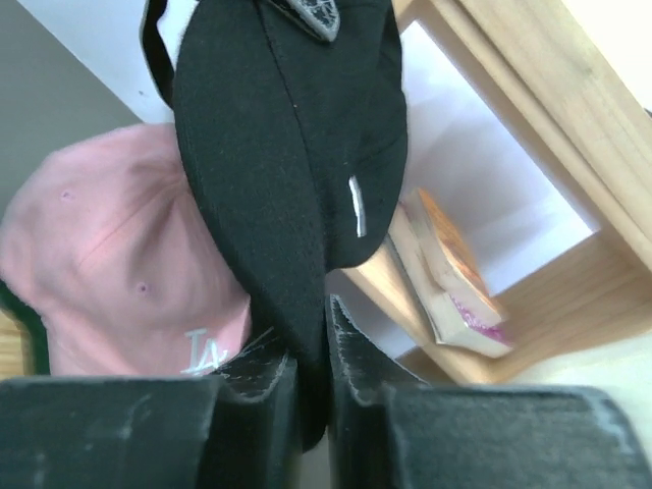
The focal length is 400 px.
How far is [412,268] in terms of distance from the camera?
0.461 metres

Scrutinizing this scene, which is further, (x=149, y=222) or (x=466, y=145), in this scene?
(x=466, y=145)

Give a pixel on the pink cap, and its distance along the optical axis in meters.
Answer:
(112,255), 0.198 meters

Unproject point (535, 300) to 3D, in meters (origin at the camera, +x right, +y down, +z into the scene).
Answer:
(0.281, 0.070, 0.531)

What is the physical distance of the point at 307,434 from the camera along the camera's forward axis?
0.337 ft

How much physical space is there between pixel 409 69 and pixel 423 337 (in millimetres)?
388

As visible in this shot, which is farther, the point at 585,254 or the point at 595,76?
the point at 585,254

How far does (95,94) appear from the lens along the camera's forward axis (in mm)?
634

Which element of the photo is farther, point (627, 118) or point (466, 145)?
point (466, 145)

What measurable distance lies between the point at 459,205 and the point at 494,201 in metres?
0.053

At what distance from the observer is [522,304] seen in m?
0.547

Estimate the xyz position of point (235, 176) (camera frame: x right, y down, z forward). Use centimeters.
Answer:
(-2.2, -1.8, 9.8)

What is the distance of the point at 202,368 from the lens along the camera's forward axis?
0.230 metres

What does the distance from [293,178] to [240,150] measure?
0.063 feet

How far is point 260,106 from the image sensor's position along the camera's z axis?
11.4 centimetres

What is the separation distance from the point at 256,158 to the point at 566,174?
0.336 meters

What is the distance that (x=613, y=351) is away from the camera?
0.864 feet

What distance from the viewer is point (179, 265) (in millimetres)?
215
